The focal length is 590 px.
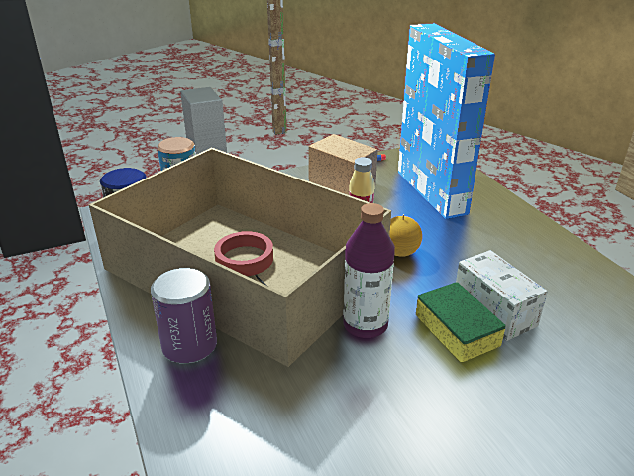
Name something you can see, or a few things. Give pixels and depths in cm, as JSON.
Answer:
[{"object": "can", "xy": [184, 314], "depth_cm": 75.8}, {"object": "box", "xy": [444, 116], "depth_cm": 105.3}]

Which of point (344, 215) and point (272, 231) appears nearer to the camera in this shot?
point (344, 215)

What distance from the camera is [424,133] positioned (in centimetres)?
113.5

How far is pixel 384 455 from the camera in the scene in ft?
2.234

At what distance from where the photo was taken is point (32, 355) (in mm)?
1916

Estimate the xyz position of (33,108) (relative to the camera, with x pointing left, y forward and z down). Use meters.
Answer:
(0.982, 2.124, -0.449)

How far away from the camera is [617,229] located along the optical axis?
2531mm

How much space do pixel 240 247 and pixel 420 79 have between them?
462mm

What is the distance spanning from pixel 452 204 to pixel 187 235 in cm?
48.8

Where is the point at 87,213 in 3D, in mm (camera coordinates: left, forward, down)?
(426, 1133, -45)

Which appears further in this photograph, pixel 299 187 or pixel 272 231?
pixel 272 231

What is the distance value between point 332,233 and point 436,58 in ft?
1.199

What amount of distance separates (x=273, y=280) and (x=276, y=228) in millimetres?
154

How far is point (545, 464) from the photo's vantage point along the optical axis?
0.667 m

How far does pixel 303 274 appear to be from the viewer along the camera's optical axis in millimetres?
969

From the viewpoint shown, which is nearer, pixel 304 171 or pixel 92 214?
pixel 92 214

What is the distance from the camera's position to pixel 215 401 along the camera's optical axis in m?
0.753

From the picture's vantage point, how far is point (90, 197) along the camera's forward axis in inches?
108.35
